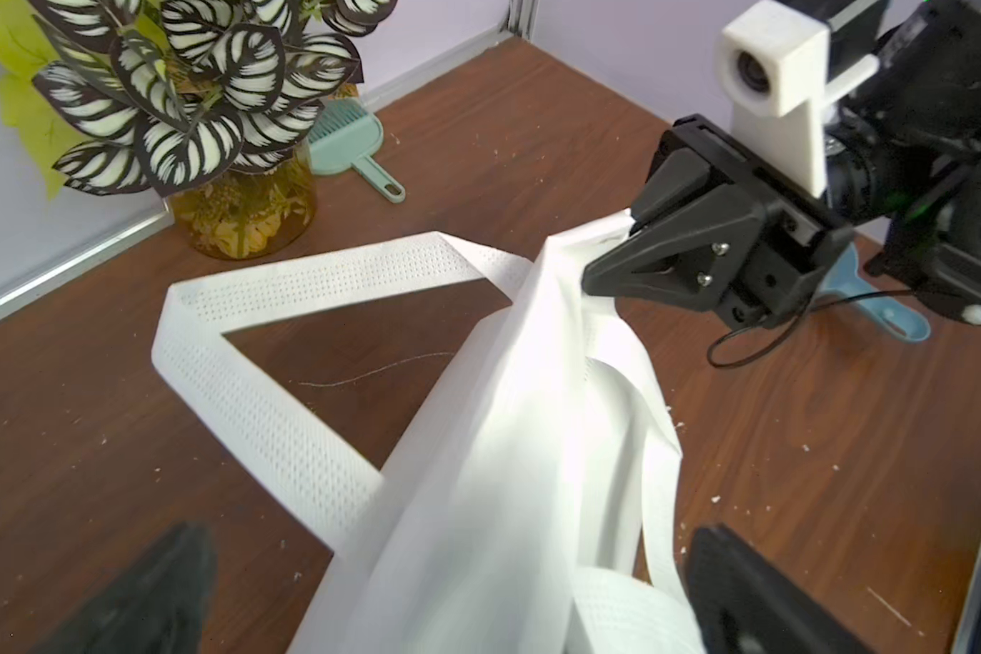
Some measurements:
Q1. How far should I advance the hand so its fingertips are level with the cloth @ x=503, y=464 in cm?
A1. 4.7 centimetres

Q2. What's the lateral misalignment of the cloth @ x=503, y=464 relative to the jaws in cm?
A2. 1.7 centimetres to the right

